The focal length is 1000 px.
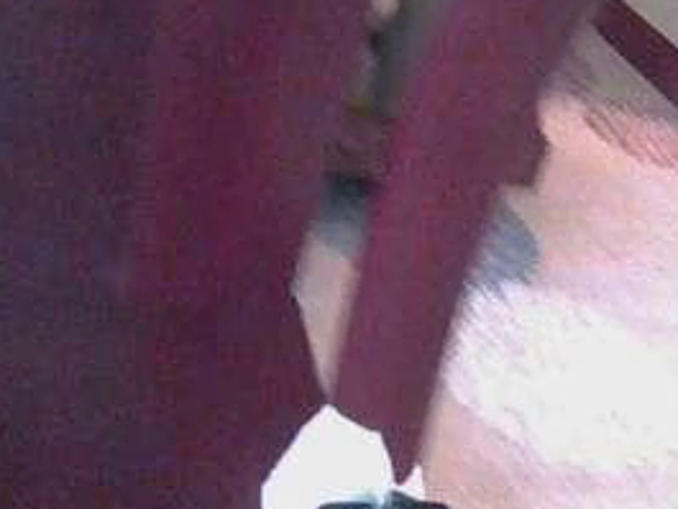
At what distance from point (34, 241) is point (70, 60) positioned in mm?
168

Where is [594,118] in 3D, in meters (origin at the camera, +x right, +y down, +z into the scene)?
(0.484, -0.255, 1.905)

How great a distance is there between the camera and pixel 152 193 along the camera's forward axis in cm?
90.0

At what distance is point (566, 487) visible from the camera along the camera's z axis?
3.405ft

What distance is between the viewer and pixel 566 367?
1214 millimetres

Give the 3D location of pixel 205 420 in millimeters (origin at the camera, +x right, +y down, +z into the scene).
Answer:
(-117, 147, 877)

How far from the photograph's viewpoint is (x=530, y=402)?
1.14 meters

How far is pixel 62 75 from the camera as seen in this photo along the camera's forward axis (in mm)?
808

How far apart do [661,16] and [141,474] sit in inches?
68.54

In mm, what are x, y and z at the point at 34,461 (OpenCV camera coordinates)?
(-243, 166, 793)

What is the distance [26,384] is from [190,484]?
0.535 ft

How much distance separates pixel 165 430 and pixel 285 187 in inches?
9.98

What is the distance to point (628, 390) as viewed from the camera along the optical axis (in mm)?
1207

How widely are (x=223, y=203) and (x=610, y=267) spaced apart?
0.71 m

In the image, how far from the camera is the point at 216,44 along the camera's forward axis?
856 mm

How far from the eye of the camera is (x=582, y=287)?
138.0cm

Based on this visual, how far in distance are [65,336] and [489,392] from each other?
49.2 cm

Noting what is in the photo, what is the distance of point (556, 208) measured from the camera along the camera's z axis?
5.105ft
